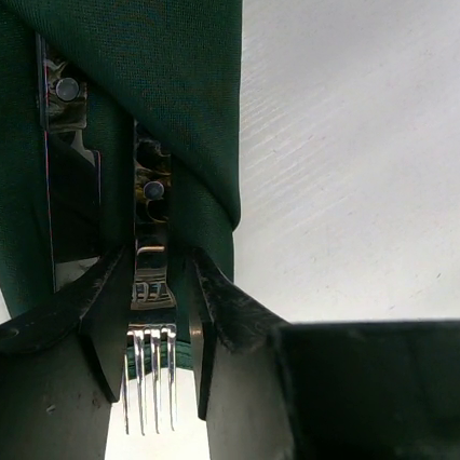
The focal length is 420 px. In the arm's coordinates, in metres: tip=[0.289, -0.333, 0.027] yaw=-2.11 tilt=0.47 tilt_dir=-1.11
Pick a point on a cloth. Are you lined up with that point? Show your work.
Cloth: at (144, 14)
Spot straight below the gripper: (158, 252)
Gap right in the image ≈ -0.003 m
Gap up in the image ≈ 0.077 m
Image right, in the arm's axes = (cos(yaw), sin(yaw)) = (cos(-2.11), sin(-2.11)) = (-0.513, -0.858)
Image up, in the arm's axes = (-sin(yaw), cos(yaw)) = (0.858, -0.513)
Move = gap right * image right + gap up * image up = -0.003 * (-0.513, -0.858) + 0.077 * (0.858, -0.513) = (0.068, -0.037) m
New position = tip + move = (0.289, -0.333) + (0.068, -0.037) = (0.357, -0.370) m
Distance to move = sqrt(0.068^2 + (-0.037)^2) = 0.077 m
Lined up (within 0.02 m)? 0.077 >= 0.02, so no
